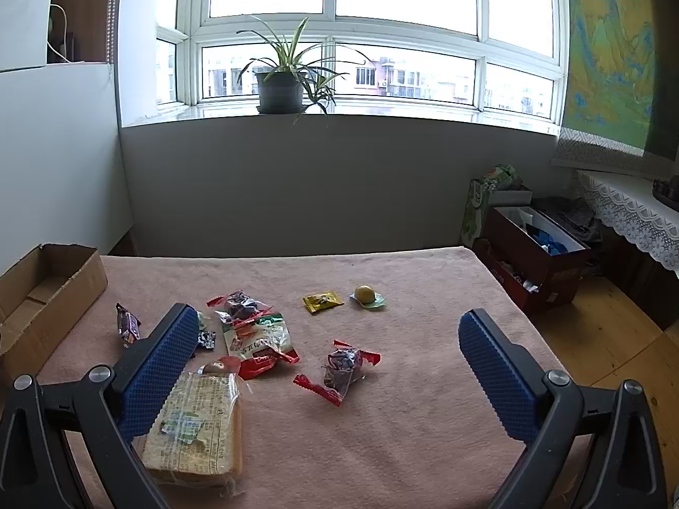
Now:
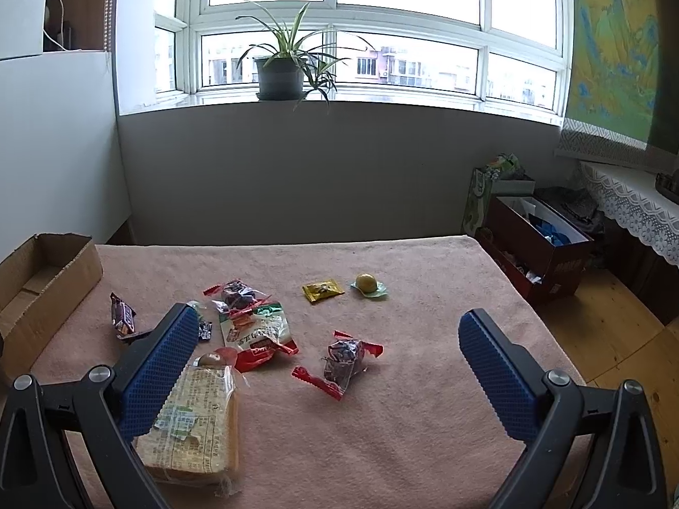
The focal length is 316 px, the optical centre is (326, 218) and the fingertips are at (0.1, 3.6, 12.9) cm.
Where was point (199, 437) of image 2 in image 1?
[205, 441]
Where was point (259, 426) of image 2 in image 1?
[262, 431]
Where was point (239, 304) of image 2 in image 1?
[241, 315]
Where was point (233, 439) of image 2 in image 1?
[237, 443]
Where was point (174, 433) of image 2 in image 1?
[180, 437]
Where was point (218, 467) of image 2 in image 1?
[223, 469]
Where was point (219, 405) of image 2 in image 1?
[223, 410]
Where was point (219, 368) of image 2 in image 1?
[223, 375]
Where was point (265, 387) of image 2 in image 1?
[267, 394]
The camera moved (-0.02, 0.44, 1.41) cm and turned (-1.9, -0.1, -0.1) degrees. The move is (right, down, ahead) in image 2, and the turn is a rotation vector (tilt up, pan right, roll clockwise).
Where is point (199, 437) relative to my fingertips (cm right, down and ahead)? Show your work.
In image 1: (205, 441)
Lens distortion: too large to triangulate
Depth by eye ~ 17.4 cm
Right of the camera ~ -9.3 cm
Down from the camera ~ 16.0 cm
From the fingertips = (right, down, depth) - fingertips = (-9.3, 16.0, 17.4) - (0.1, 3.6, 12.9) = (-9.4, 12.4, 4.5) cm
Between the fingers? no
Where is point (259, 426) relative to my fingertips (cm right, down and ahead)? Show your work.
In image 1: (262, 431)
Lens distortion: too large to triangulate
Depth by eye ~ 22.3 cm
Right of the camera ~ -5.8 cm
Down from the camera ~ 17.9 cm
From the fingertips = (right, down, depth) - fingertips = (-5.8, 17.9, 22.3) - (0.1, 3.6, 12.9) = (-5.9, 14.3, 9.4) cm
Between the fingers? no
